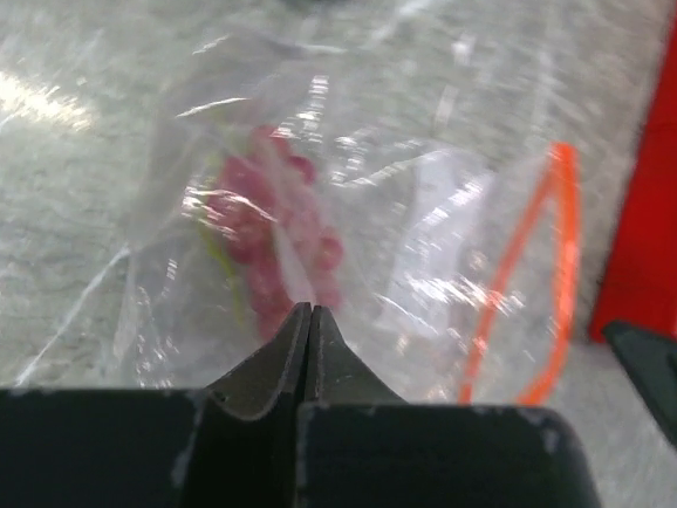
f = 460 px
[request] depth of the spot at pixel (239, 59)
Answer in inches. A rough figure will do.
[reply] Close to 9 in.
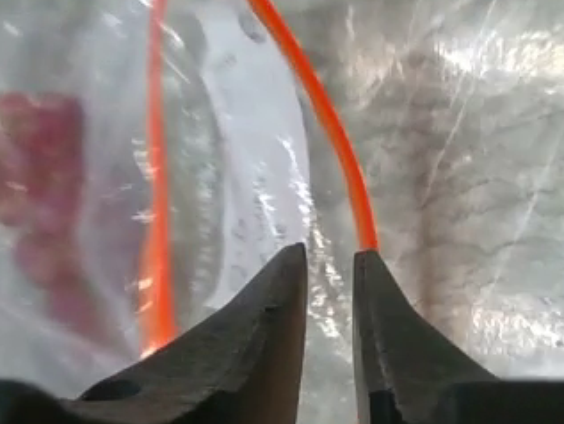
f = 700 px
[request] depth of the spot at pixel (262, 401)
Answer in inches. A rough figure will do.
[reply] Close to 4 in.
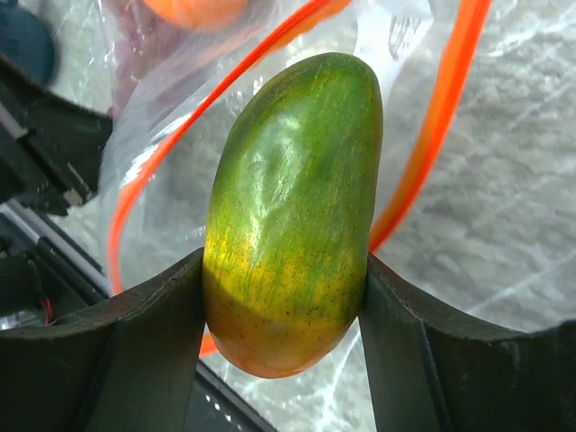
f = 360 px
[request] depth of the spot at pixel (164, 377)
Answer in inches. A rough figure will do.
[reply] Close to 4 in.
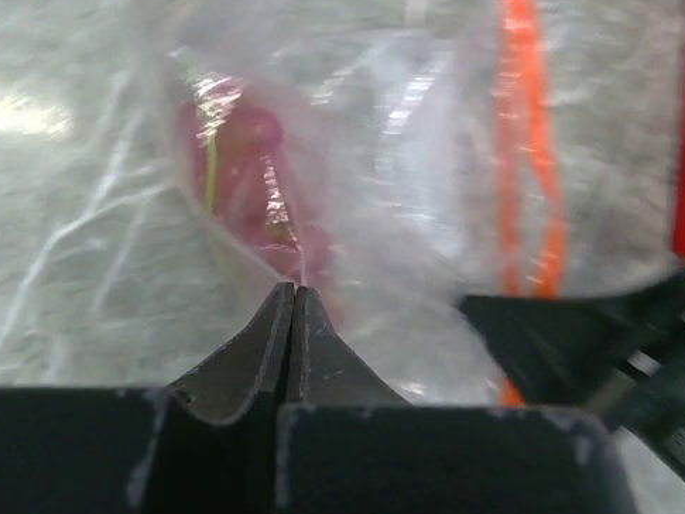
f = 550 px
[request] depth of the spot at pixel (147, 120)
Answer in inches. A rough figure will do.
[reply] Close to 10 in.
